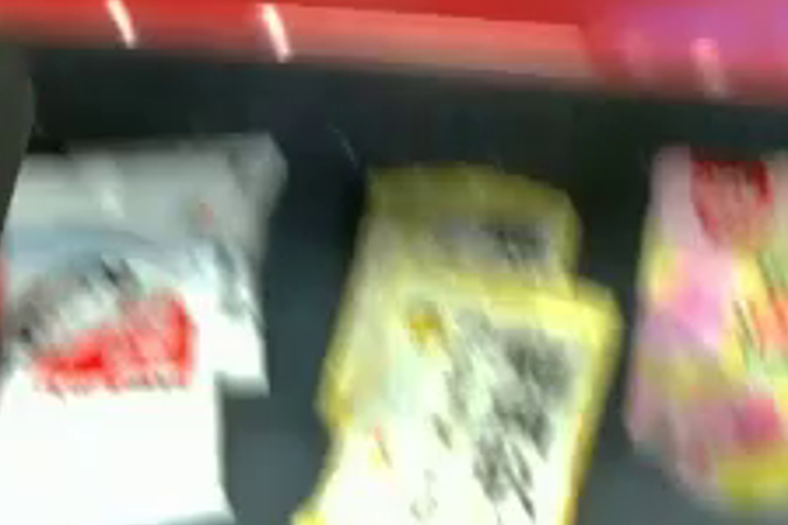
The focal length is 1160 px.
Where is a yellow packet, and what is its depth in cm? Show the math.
Location: (446, 491)
Edges: (359, 392), (587, 461)
Apparent size = √((587 − 359)² + (461 − 392)²) = 238 px
Real size ≈ 12.4 cm
Depth = focal length × real size / apparent size = 1160 × 12.4 / 238 = 60.4 cm
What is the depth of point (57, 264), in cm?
65.7
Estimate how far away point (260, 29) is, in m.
0.29
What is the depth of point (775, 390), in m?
0.55
